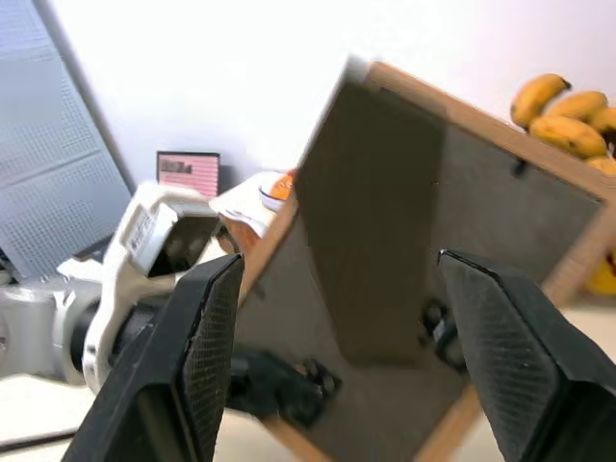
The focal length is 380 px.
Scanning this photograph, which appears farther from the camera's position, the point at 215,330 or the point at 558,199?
the point at 558,199

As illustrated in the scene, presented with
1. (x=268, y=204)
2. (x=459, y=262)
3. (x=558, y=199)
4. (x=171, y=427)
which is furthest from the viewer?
(x=268, y=204)

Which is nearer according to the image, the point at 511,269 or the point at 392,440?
the point at 511,269

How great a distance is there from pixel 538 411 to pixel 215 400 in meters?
0.058

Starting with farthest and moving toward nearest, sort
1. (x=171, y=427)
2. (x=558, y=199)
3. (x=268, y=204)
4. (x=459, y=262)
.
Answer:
1. (x=268, y=204)
2. (x=558, y=199)
3. (x=459, y=262)
4. (x=171, y=427)

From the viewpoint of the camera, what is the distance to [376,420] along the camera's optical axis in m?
0.186

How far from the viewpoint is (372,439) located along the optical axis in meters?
0.185

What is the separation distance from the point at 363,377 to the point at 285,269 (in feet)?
0.221

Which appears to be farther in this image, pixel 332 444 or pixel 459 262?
pixel 332 444

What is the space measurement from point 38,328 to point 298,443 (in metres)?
0.165

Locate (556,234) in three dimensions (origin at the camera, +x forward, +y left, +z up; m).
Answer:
(0.159, -0.107, -0.001)

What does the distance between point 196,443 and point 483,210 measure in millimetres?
148

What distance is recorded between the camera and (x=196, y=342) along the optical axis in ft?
0.217

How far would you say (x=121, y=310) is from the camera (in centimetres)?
19.4

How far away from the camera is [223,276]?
0.085 meters

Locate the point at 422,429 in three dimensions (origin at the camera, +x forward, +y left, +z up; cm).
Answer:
(17.9, -5.6, -9.5)

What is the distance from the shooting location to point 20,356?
0.725 ft

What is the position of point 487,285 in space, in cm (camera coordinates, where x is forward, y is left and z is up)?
(8.0, -3.9, -1.2)

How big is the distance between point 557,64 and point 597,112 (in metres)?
0.123

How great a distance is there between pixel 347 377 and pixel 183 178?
0.976 metres

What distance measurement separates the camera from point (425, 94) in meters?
0.170

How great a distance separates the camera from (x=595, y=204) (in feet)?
0.507

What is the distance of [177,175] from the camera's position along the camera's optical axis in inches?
42.66
